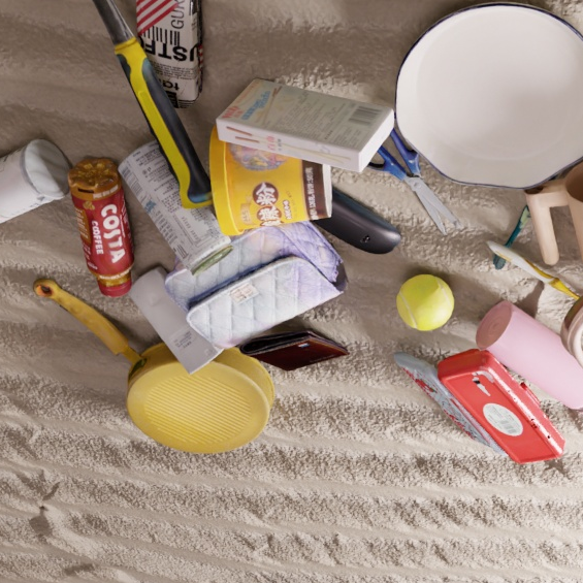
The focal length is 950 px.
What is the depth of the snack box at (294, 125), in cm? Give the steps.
Edges: (227, 108), (384, 142)
True size parallel to the image plane ≈ 15.8 cm
Apparent size = √((384 - 227)² + (142 - 108)²) = 161 px
Depth = focal length · true size / apparent size = 950 · 15.8 / 161 = 93.2 cm
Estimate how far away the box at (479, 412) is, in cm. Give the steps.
Edges: (394, 354), (561, 455)
True size parallel to the image plane ≈ 23.9 cm
Apparent size = √((561 - 394)² + (455 - 354)²) = 195 px
Depth = focal length · true size / apparent size = 950 · 23.9 / 195 = 116.4 cm
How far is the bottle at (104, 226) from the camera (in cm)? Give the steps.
Edges: (89, 156), (119, 296)
True size parallel to the image plane ≈ 16.7 cm
Apparent size = √((119 - 89)² + (296 - 156)²) = 143 px
Depth = focal length · true size / apparent size = 950 · 16.7 / 143 = 110.9 cm
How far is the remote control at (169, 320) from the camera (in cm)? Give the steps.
Edges: (141, 275), (206, 365)
True size parallel to the image plane ≈ 13.7 cm
Apparent size = √((206 - 141)² + (365 - 275)²) = 111 px
Depth = focal length · true size / apparent size = 950 · 13.7 / 111 = 117.3 cm
